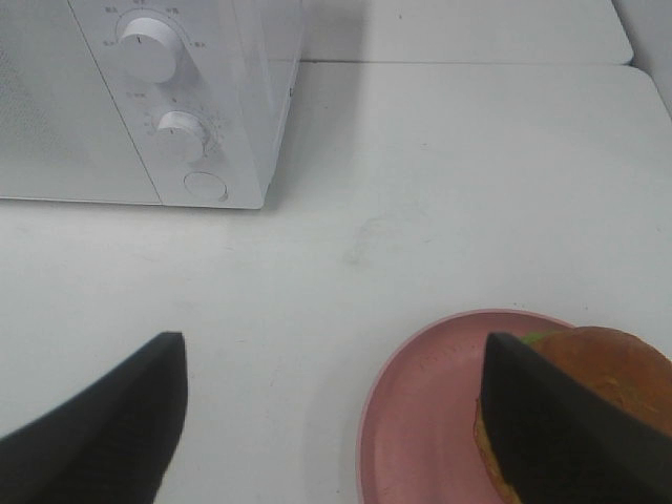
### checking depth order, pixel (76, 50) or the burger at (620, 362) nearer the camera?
The burger at (620, 362).

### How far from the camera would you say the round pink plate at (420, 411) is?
Approx. 36.5 cm.

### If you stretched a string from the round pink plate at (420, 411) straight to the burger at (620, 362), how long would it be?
Approx. 13.7 cm.

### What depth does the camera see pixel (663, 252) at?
Approx. 44.7 cm.

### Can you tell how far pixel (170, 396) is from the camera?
Approx. 10.5 cm.

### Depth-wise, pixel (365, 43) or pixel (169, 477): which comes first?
Pixel (169, 477).

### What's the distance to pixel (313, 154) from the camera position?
Approx. 53.3 cm.

